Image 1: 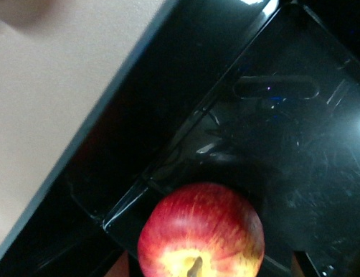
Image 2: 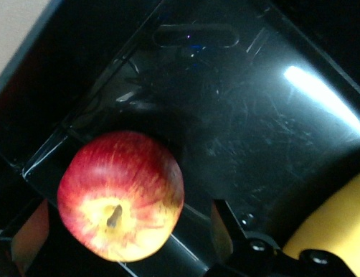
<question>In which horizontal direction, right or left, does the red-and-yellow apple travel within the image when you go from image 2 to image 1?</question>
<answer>right</answer>
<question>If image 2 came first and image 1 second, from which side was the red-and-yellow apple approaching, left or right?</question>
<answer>left</answer>
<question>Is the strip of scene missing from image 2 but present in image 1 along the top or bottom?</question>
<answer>top</answer>
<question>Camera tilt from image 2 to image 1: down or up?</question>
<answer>up</answer>
